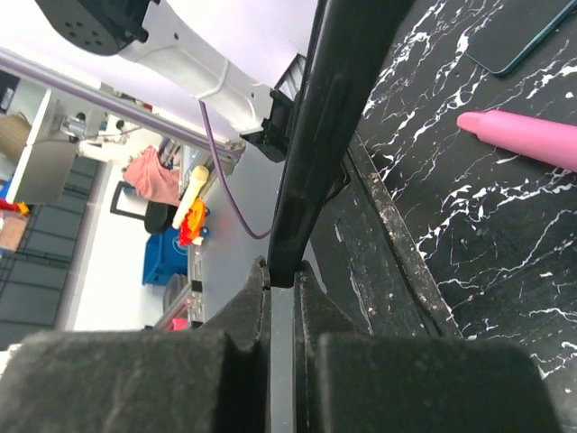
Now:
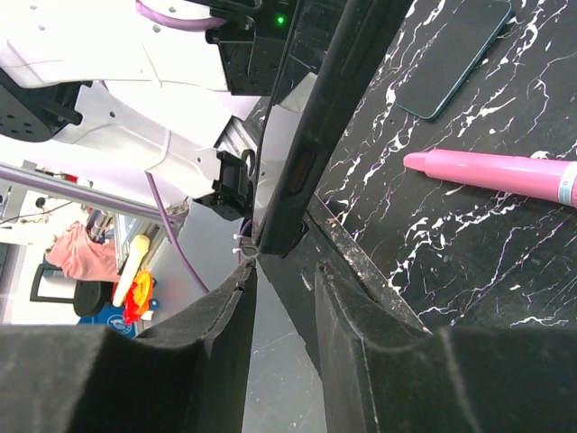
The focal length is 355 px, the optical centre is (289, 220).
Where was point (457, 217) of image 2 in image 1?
[502, 190]
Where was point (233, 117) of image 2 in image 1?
[298, 56]
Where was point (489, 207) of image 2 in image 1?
[541, 183]
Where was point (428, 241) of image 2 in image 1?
[466, 210]
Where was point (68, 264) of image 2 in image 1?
[140, 184]
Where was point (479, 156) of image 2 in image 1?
[541, 123]
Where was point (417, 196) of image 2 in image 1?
[465, 160]
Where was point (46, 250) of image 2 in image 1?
[123, 169]
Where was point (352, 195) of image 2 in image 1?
[399, 151]
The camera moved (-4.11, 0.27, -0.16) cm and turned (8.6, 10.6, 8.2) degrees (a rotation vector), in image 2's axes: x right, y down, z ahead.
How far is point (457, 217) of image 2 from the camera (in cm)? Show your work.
Same point in image 1: (502, 190)
Lens distortion: small
With the camera's turn undone = (502, 190) rotated by (-8.6, -10.6, -8.2) degrees = (418, 221)
Disparity in x = 418 − 457 = -39 px
Pixels from centre = 418 − 289 = 129 px
Depth = (focal length × move right − pixels from centre × move ahead) ÷ disparity = (355 × (-4.11) − 129 × (-0.16)) ÷ (-39) = (-1459.05 − (-20.64)) ÷ (-39) = -1438.41 ÷ (-39) = 36.9 cm
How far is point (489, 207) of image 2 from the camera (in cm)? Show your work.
Same point in image 1: (541, 183)
Lens distortion: small
With the camera's turn undone = (541, 183) rotated by (-8.6, -10.6, -8.2) degrees = (448, 210)
Disparity in x = 448 − 489 = -41 px
Pixels from centre = 448 − 289 = 159 px
Depth = (focal length × move right − pixels from centre × move ahead) ÷ disparity = (355 × (-4.11) − 159 × (-0.16)) ÷ (-41) = (-1459.05 − (-25.44)) ÷ (-41) = -1433.61 ÷ (-41) = 35.0 cm
